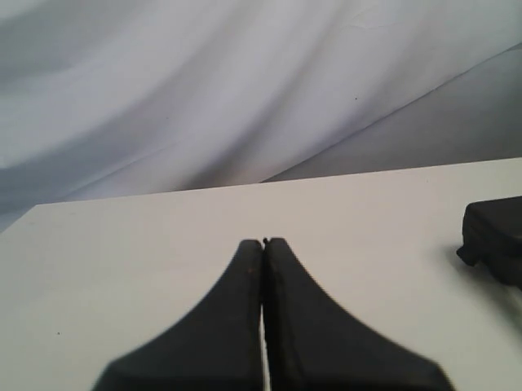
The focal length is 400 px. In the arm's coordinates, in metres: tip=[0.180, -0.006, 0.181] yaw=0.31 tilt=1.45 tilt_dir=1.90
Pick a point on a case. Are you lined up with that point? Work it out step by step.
Case: pixel (497, 236)
Where the gripper would land if lowered vertically: below the picture
Offset right in the picture ≈ 0.215 m
Offset up in the picture ≈ 0.239 m
Picture right, in the arm's axes = (cos(yaw), sin(yaw)) = (cos(0.31), sin(0.31)) = (0.952, 0.305)
Picture up, in the arm's axes = (-sin(yaw), cos(yaw)) = (-0.305, 0.952)
Move = offset right × picture right + offset up × picture up = 0.215 × (0.952, 0.305) + 0.239 × (-0.305, 0.952) = (0.132, 0.293) m
New position = tip + move = (0.180, -0.006) + (0.132, 0.293) = (0.312, 0.287) m
Length of the move = √(0.132² + 0.293²) = 0.321 m
Lined up (within 0.02 m)? 0.321 ≥ 0.02, so no
